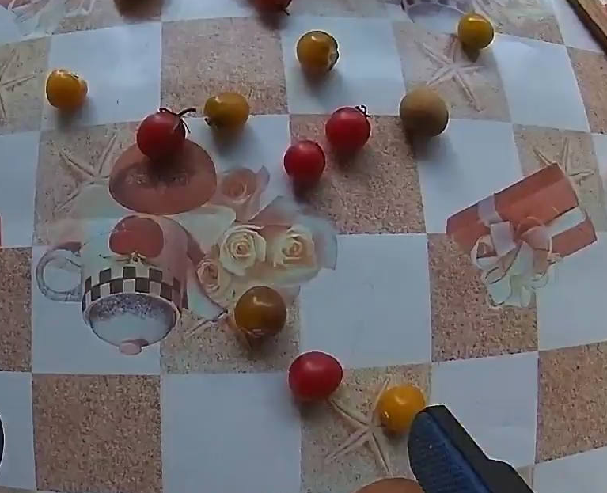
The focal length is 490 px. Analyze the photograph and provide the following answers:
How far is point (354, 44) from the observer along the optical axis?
0.259 meters

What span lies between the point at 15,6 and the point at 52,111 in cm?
8.9

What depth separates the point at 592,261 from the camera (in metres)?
0.256

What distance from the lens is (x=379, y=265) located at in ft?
0.778

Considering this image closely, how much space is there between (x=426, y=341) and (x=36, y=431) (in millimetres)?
197

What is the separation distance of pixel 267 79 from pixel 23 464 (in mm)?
236

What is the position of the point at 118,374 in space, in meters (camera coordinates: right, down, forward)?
(-0.086, 0.061, 0.212)

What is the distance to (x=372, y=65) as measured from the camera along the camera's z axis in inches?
10.14

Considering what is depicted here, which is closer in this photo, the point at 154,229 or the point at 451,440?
the point at 451,440

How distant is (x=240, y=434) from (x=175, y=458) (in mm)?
33

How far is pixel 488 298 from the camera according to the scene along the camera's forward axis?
243 mm

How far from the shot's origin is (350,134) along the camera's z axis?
0.230 meters

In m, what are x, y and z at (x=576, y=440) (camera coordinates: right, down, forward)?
(0.164, 0.106, 0.236)

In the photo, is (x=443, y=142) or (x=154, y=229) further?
(x=443, y=142)

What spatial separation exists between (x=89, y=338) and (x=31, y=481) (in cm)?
8.2

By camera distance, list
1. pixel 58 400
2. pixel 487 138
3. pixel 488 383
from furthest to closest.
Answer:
pixel 487 138
pixel 488 383
pixel 58 400

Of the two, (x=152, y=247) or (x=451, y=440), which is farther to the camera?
(x=152, y=247)

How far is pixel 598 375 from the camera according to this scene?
24.4cm

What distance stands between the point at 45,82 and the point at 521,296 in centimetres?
28.4

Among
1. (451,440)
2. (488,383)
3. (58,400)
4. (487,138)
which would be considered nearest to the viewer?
(451,440)

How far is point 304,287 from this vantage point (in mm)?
231

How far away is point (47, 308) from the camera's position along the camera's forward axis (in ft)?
0.697

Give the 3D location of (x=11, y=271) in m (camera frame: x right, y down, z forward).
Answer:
(-0.144, 0.012, 0.212)
